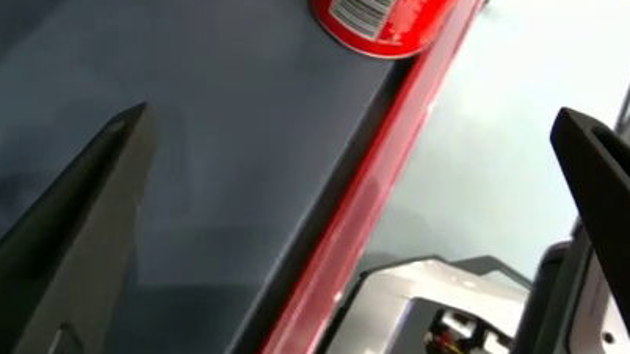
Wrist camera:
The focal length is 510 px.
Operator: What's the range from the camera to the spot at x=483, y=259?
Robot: 998 mm
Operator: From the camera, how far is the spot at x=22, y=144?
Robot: 193 mm
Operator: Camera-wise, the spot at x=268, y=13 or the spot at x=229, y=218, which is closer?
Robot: the spot at x=229, y=218
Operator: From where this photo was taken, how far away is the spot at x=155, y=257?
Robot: 186 mm
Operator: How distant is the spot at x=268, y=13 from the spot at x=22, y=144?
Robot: 117 mm
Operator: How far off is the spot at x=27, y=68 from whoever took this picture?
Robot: 204 mm
